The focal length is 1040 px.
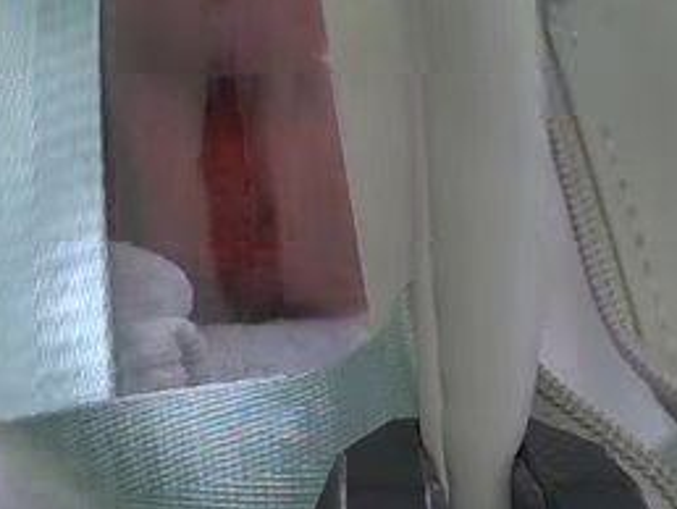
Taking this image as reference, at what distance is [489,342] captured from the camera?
0.273 feet

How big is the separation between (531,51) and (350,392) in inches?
1.46

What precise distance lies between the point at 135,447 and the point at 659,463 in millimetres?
55

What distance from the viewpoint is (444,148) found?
92 mm

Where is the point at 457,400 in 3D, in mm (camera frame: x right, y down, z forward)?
(9, 12, 81)

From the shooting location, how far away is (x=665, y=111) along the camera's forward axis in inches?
5.62

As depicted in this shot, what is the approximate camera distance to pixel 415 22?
9.8cm

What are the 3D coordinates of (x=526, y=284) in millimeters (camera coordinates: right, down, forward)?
(16, 3, 87)

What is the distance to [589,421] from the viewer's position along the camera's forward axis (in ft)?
0.333

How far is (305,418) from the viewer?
10.6 centimetres

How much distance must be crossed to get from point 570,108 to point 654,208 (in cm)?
1.9

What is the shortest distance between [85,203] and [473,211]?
2.63 inches

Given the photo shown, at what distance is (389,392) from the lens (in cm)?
10.0

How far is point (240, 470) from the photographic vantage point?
10.6 centimetres

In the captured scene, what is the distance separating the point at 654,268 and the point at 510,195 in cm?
4.9

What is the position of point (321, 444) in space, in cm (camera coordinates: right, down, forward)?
(-0.2, 2.0, 10.5)

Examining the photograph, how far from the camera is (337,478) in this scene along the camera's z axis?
7.5cm
